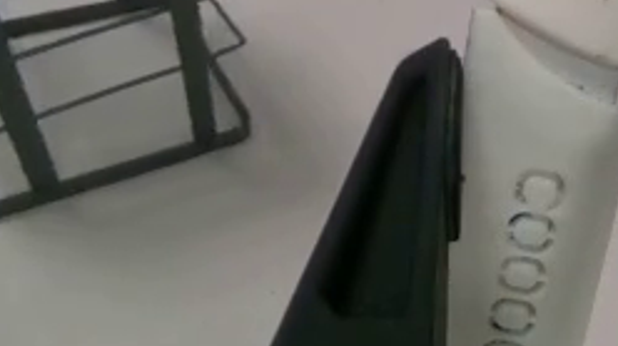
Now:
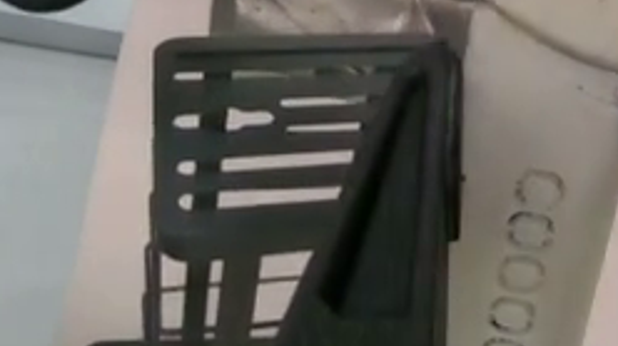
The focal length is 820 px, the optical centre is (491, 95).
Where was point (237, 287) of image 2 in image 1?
out of view
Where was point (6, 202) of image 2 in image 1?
out of view
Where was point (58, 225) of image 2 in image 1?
out of view
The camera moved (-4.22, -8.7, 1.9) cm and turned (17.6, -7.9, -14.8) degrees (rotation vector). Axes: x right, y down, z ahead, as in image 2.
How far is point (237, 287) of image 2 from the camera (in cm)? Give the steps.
Same point in image 1: out of view, so can't triangulate
Estimated depth ~ 26.2 cm
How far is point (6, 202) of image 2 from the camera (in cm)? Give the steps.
Same point in image 1: out of view, so can't triangulate
Estimated depth ~ 119.3 cm
